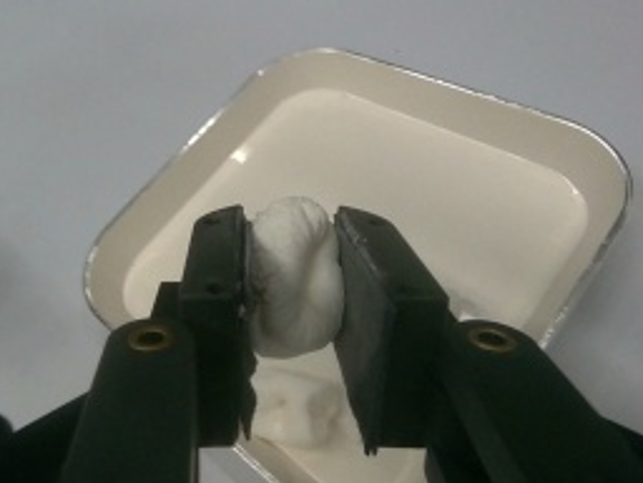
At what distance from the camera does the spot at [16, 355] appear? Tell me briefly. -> 8.2 in.
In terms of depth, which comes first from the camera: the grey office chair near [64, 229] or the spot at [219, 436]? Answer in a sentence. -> I don't see the grey office chair anywhere in the frame.
